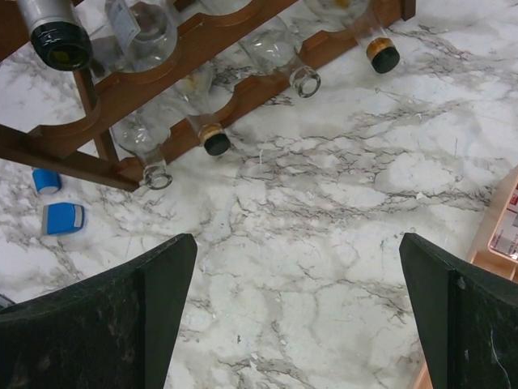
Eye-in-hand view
**Do you need to move left to be aligned with the bottle at (60, 40)? Yes or no?**
yes

**Is the rack at (40, 147) to the gripper's left or to its right?**
left

**Robot, how far forward along the gripper's axis is the bottle at (60, 40) from your fingertips?**
about 11.0 cm

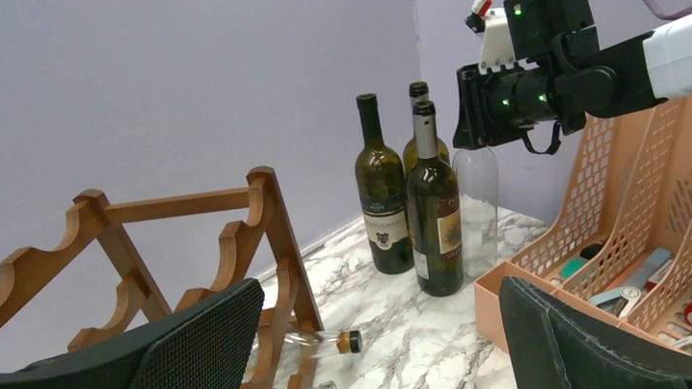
**Do you need to move left to be aligned with the rack at (31, 267)? Yes or no?**
yes

**Is the bottle at (434, 217) to the gripper's left or to its right?**
right

**Robot, how far forward along the gripper's axis is the bottle at (434, 217) from your fingertips?**
about 30.3 cm

